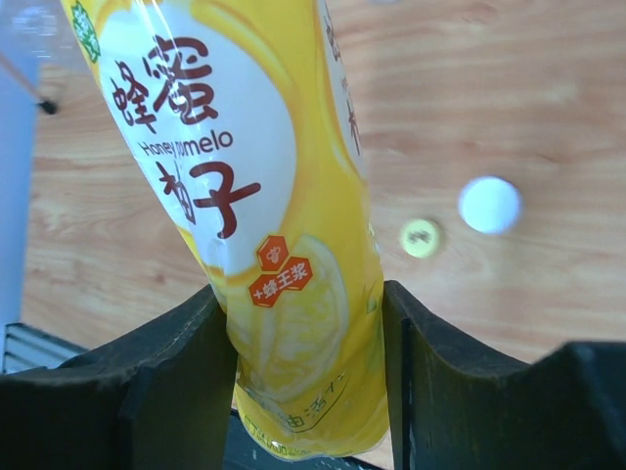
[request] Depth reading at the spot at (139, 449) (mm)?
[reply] 67mm.
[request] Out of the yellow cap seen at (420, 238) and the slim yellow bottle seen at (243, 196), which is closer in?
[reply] The slim yellow bottle.
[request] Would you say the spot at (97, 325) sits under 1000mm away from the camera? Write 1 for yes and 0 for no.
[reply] 1
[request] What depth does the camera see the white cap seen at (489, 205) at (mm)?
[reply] 286mm.
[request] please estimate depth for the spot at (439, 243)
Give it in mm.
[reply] 316mm.
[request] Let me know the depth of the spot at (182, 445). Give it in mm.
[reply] 83mm.
